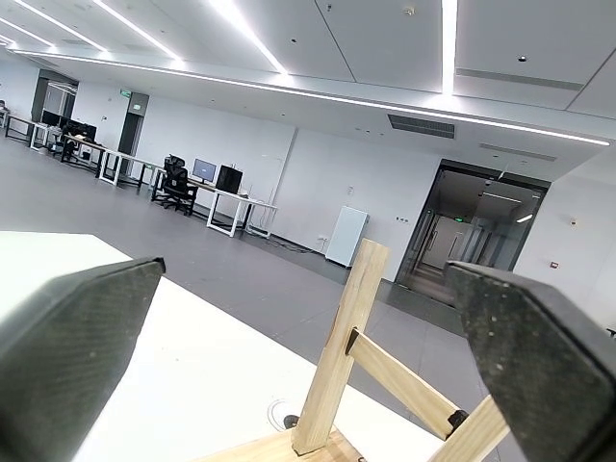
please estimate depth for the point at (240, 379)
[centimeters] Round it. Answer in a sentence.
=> In camera coordinates, the point at (240, 379) has a depth of 37 centimeters.
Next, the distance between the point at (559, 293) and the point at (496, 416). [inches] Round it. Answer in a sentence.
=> A string stretched from the point at (559, 293) to the point at (496, 416) would measure 7 inches.
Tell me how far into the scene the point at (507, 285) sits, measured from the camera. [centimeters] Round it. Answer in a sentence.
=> The distance between the lens and the point at (507, 285) is 7 centimeters.
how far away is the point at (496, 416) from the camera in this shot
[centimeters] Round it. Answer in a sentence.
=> The point at (496, 416) is at a depth of 19 centimeters.
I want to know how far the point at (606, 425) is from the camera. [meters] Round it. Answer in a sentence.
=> The estimated depth of the point at (606, 425) from the camera is 0.04 meters.
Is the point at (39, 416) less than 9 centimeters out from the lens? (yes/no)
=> yes
